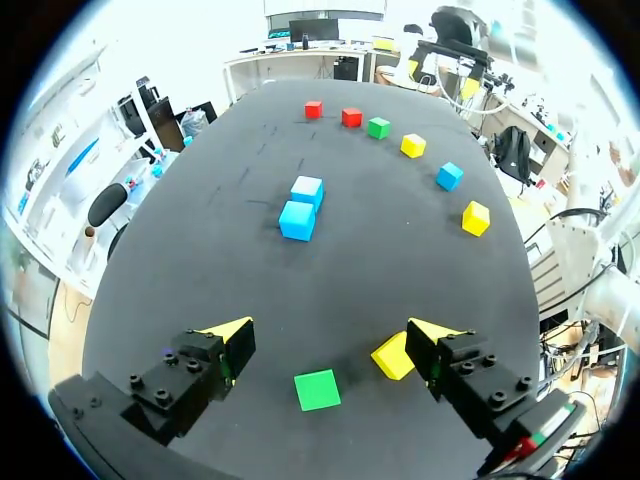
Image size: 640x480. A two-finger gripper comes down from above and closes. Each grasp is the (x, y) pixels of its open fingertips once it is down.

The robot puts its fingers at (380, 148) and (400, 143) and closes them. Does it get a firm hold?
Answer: No

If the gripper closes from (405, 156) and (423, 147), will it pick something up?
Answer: Yes

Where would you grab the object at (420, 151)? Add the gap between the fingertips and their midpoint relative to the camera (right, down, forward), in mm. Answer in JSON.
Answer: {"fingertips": [[400, 143], [418, 158]], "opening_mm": 50, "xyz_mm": [139, -164, 322]}

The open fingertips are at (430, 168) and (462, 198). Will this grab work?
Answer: Yes

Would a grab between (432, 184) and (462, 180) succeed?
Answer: Yes

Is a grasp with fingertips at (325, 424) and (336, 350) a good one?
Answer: Yes

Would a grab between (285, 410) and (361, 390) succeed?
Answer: Yes

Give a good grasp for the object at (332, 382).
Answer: [[289, 392], [348, 381]]

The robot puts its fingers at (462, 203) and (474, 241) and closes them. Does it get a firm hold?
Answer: Yes

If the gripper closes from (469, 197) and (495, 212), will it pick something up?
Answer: No

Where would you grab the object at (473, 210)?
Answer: [[457, 215], [486, 229]]

